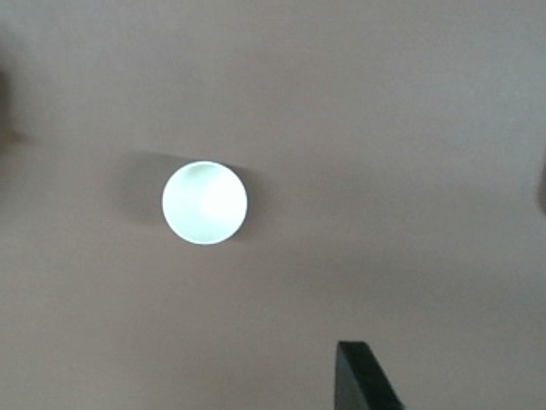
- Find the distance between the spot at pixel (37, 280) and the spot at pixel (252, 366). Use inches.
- It comes to 9.9 inches.
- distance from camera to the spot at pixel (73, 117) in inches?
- Estimated at 24.2 inches.
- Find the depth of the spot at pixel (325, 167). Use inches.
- Around 25.8 inches.
